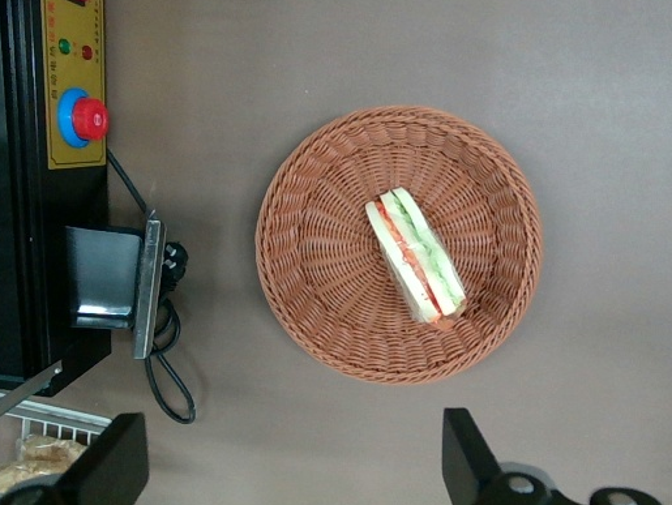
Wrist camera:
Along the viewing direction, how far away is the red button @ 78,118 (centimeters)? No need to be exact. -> 50
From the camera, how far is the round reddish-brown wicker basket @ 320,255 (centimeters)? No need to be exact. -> 57
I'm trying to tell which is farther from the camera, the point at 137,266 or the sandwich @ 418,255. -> point at 137,266
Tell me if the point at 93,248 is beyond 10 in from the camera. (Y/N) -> Y.
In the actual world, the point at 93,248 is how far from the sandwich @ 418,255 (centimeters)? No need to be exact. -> 34
